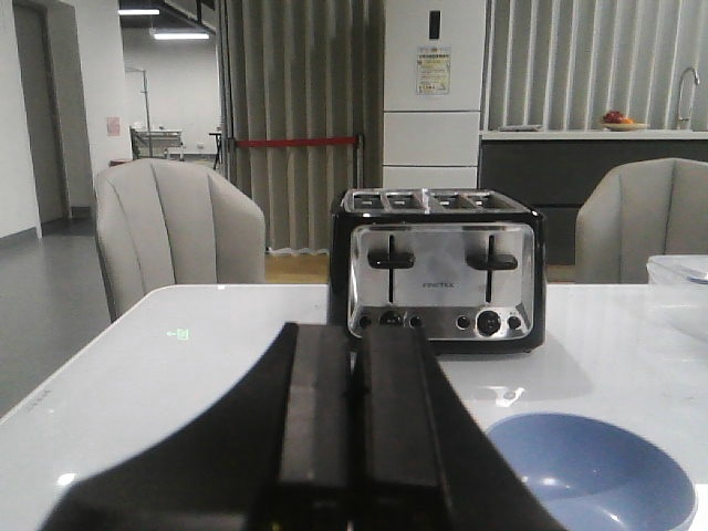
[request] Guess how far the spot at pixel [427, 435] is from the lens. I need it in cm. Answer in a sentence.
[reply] The spot at pixel [427, 435] lies at roughly 7.9 cm from the camera.
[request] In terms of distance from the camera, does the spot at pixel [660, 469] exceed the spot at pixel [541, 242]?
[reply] no
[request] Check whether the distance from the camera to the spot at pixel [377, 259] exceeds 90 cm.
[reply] no
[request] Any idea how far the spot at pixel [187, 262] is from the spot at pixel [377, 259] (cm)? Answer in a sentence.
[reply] The distance from the spot at pixel [187, 262] to the spot at pixel [377, 259] is 105.0 cm.
